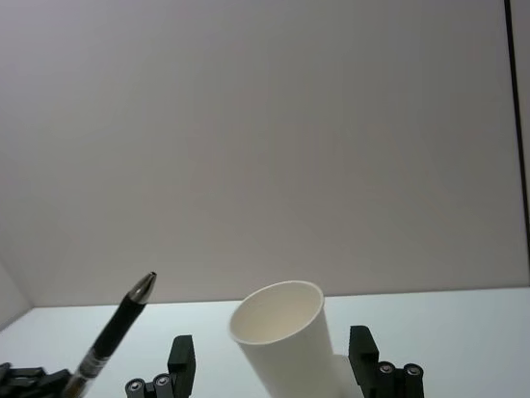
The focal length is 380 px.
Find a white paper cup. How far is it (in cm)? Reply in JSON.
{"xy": [278, 325], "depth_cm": 37.5}
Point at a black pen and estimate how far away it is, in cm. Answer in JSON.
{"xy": [133, 304], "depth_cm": 19.2}
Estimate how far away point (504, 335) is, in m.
0.363
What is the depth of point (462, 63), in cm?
32.8
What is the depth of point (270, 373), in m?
0.315
